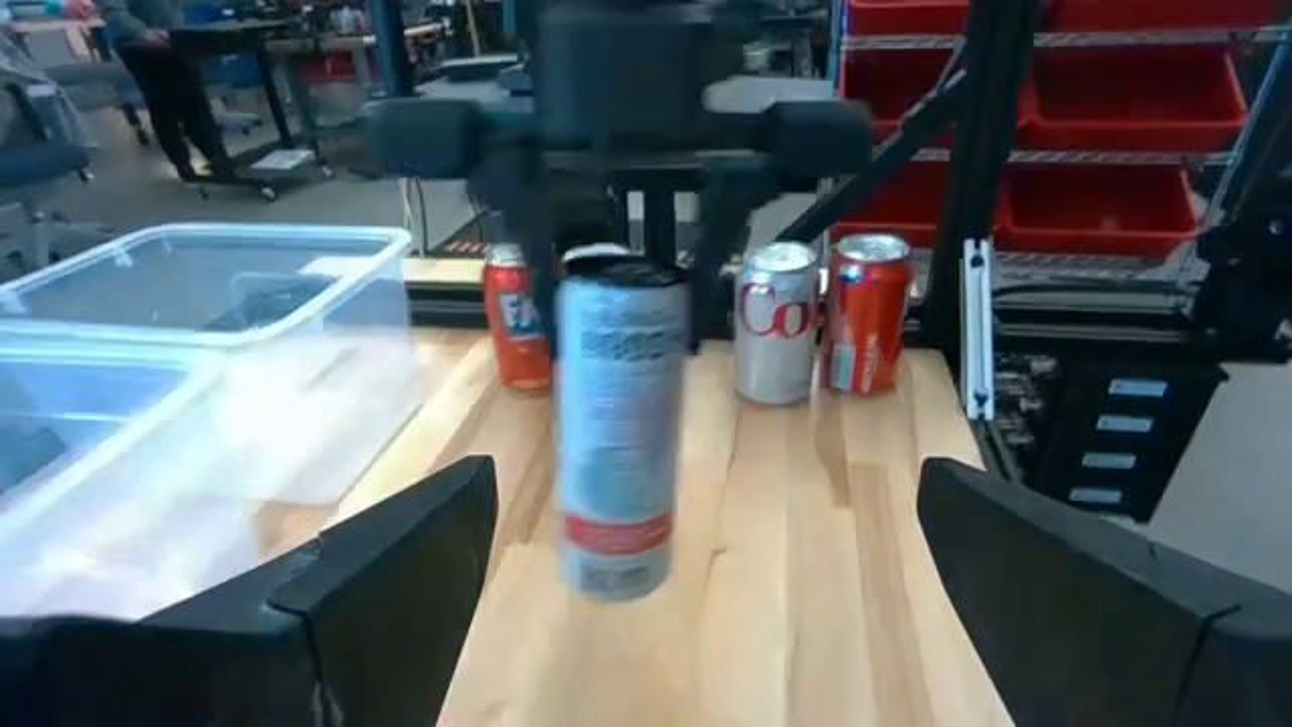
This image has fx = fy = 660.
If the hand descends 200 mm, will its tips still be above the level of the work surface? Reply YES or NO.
YES
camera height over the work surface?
321 mm
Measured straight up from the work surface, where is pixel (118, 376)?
134 mm
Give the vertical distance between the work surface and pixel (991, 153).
173 mm
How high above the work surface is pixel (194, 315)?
73 mm
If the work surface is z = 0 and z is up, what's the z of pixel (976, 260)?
88 mm
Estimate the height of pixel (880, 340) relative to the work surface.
52 mm
